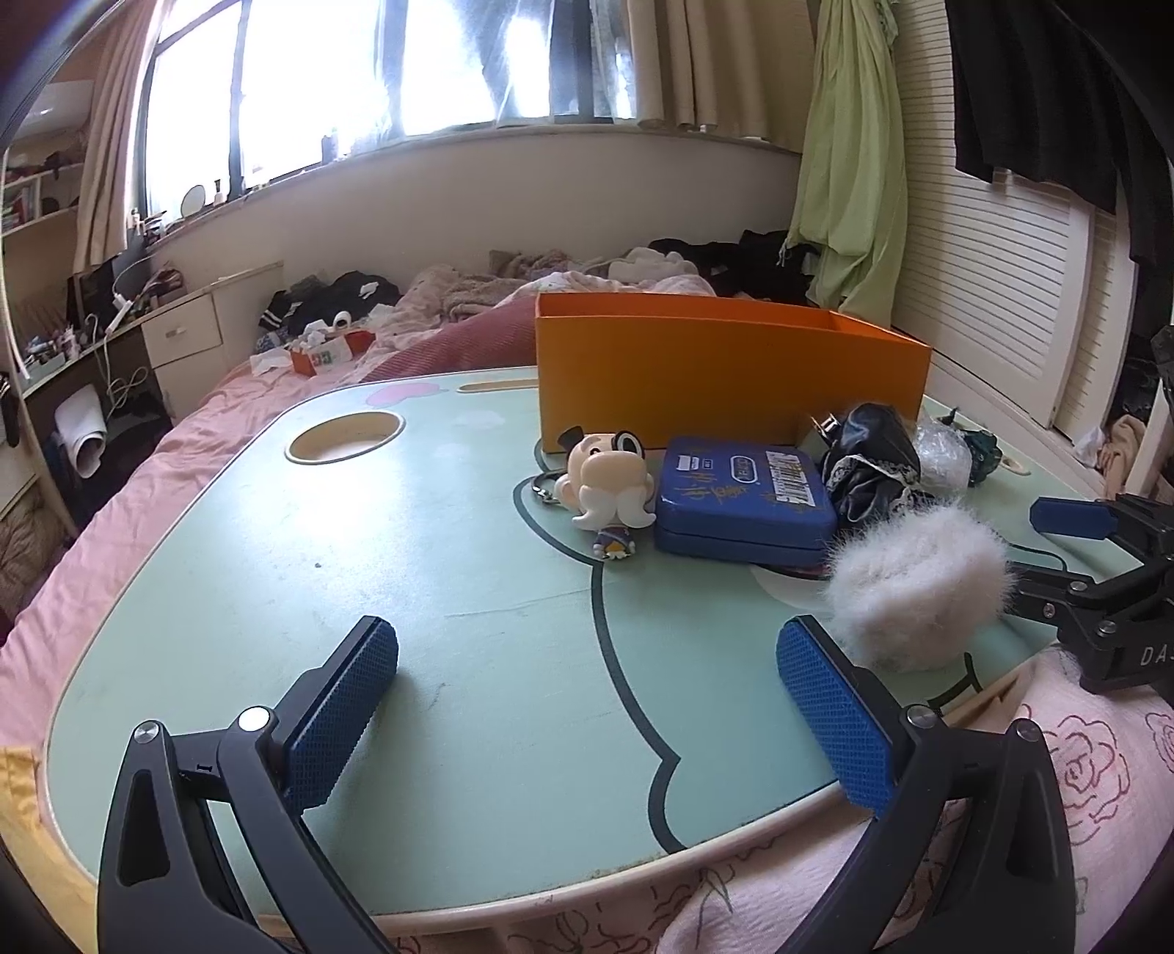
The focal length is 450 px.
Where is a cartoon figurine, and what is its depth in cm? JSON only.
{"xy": [609, 485], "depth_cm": 14.0}
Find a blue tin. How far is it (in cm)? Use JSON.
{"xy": [727, 501], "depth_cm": 14.4}
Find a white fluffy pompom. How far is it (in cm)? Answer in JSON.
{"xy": [915, 588], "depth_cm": 8.7}
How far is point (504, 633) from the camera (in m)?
0.124
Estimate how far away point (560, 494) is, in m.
0.155
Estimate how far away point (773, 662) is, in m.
0.111
